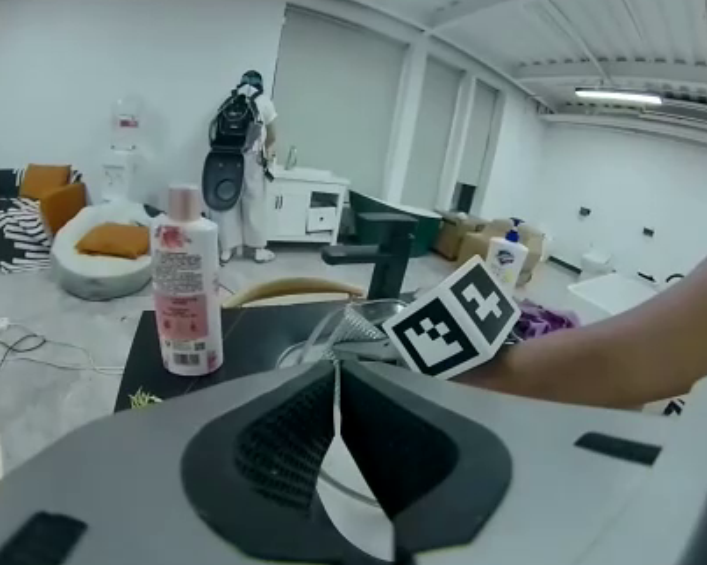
The camera depth at the surface at (492,39) is 225 centimeters.
Relative to the camera, the surface at (313,128) sits at a depth of 255 centimeters.
The depth of the surface at (293,137) is 251 centimeters.
A straight line from the surface at (564,167) to the surface at (293,137) would be 454 centimeters long.
The surface at (567,176) appears at a camera distance of 368 centimeters.
For the surface at (144,158) versus the surface at (448,92), closer to the camera is the surface at (144,158).
